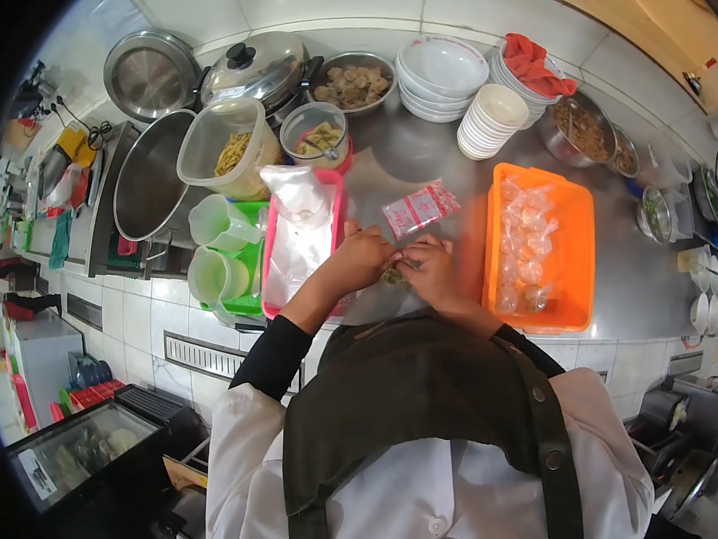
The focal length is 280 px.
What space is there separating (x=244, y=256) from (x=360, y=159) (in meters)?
0.320

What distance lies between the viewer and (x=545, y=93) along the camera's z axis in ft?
1.117

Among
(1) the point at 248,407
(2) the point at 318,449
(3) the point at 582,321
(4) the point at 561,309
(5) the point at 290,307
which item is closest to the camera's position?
(2) the point at 318,449

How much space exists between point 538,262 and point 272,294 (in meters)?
0.502

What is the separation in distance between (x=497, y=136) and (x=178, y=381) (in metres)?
2.205

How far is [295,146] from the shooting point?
0.557m

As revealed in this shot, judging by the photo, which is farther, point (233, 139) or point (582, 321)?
point (233, 139)

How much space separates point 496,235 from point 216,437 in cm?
50.2

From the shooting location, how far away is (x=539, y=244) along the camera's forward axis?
43.1cm

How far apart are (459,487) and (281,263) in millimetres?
479

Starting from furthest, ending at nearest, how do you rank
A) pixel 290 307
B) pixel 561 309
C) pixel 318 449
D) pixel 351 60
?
pixel 351 60
pixel 561 309
pixel 290 307
pixel 318 449

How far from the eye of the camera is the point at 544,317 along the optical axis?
18.95 inches

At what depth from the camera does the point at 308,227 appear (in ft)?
1.704

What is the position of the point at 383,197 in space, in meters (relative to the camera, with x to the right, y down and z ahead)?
(0.046, -0.143, 0.537)

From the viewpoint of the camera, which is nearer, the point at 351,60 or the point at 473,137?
the point at 473,137

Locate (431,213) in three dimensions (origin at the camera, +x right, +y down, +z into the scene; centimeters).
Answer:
(14.1, -11.2, 52.7)

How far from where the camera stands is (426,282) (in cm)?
39.1

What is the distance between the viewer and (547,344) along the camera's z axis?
48.68 inches

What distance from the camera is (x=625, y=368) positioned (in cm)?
127.5

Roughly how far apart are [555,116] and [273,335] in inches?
28.43

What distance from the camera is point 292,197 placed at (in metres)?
0.459

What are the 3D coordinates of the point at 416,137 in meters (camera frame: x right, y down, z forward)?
(0.133, -0.327, 0.611)

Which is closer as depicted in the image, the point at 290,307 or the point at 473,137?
the point at 290,307
